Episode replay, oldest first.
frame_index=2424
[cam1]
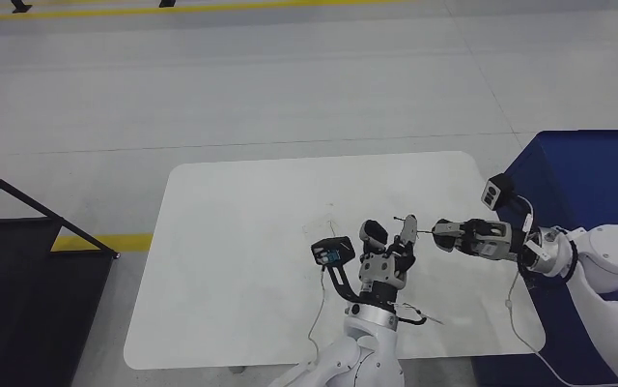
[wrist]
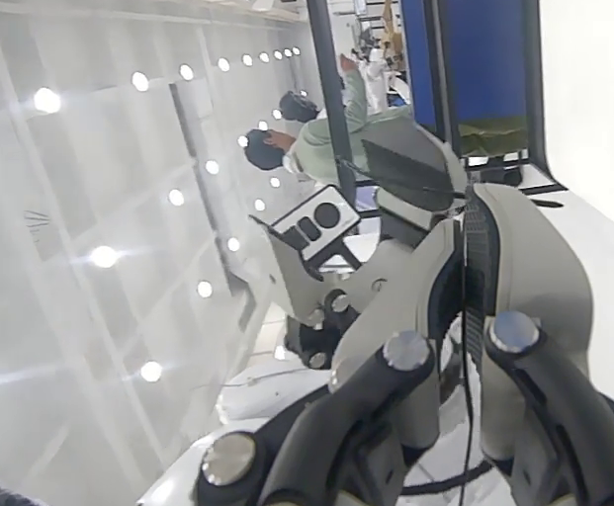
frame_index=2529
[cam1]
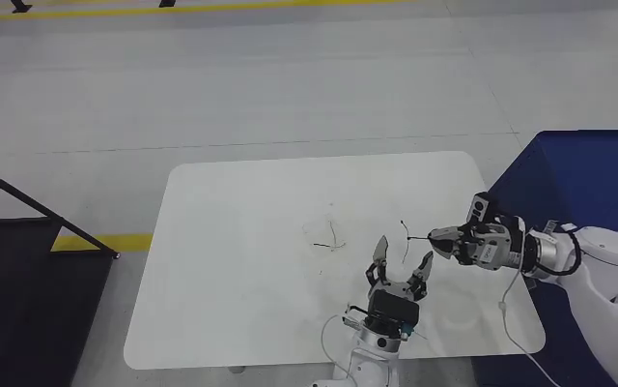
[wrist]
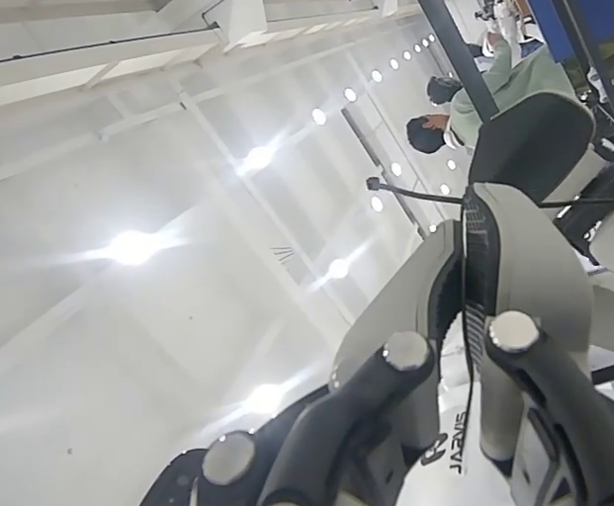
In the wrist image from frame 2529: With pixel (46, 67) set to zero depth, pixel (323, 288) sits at 125 cm.
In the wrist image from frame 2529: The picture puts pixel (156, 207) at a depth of 490 cm.
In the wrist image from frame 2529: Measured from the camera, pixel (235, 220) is 513 cm away.
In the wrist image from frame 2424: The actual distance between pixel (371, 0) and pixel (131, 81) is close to 281 cm.
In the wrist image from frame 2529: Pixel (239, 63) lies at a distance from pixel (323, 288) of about 280 cm.
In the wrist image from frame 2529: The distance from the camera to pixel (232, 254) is 502 cm.
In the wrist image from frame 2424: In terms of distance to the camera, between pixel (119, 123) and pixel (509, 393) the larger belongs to pixel (119, 123).
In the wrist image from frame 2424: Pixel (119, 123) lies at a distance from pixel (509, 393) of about 584 cm.
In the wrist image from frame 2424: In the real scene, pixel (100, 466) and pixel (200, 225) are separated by 277 cm, point to point.
